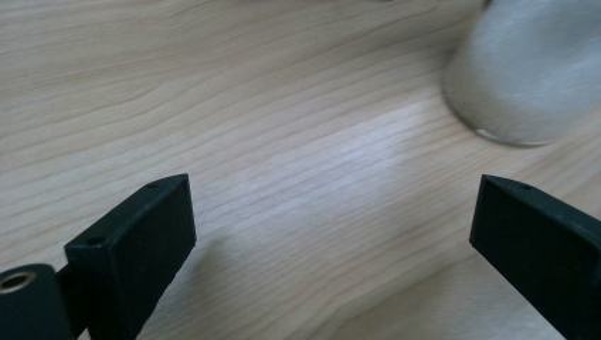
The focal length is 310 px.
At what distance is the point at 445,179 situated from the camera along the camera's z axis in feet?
0.529

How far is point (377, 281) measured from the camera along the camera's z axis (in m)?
0.134

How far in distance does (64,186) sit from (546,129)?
0.251 meters

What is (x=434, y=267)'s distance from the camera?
0.459 ft

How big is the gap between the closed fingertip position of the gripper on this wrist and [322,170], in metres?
0.046

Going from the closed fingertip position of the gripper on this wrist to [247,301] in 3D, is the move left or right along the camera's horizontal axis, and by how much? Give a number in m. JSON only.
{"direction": "left", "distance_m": 0.032}

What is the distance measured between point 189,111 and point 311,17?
0.112 metres

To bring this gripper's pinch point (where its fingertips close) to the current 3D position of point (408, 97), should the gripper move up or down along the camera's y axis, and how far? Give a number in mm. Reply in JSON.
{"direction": "up", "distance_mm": 52}

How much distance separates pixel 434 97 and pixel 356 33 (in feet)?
0.230

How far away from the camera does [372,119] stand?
17.6 cm

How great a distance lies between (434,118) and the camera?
17.8 centimetres

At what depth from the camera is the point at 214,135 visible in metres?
0.167

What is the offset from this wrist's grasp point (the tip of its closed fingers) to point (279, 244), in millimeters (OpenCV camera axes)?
(-19, 26, 27)

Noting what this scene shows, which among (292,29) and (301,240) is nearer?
(301,240)

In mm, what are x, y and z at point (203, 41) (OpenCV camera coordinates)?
(-64, -85, 202)

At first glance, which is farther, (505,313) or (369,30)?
(369,30)

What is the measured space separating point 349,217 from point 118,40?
18.7 centimetres

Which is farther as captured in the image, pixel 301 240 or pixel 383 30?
pixel 383 30

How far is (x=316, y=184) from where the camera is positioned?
0.155m

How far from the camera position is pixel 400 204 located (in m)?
0.152

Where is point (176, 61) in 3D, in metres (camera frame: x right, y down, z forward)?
(-0.078, -0.068, 0.193)

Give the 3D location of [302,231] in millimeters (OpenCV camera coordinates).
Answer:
(1, 29, 144)

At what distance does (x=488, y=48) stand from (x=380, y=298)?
5.47 inches

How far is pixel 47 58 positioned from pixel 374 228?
222mm

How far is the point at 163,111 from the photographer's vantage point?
0.573ft
